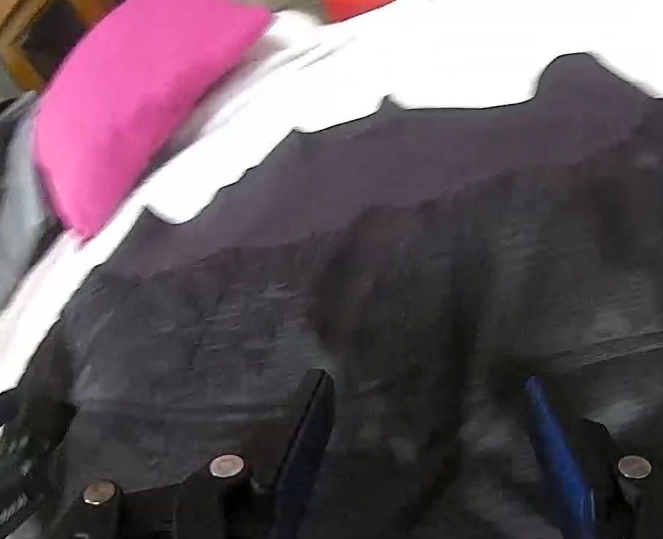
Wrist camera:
* **est. distance pixel (65, 376) to pixel (203, 393) (mm):** 200
* **more remote of pixel (608, 12) and pixel (572, 163):** pixel (608, 12)
* **depth of pixel (593, 265) (mm):** 139
* **closest to lens, pixel (152, 303) or pixel (203, 393):** pixel (203, 393)
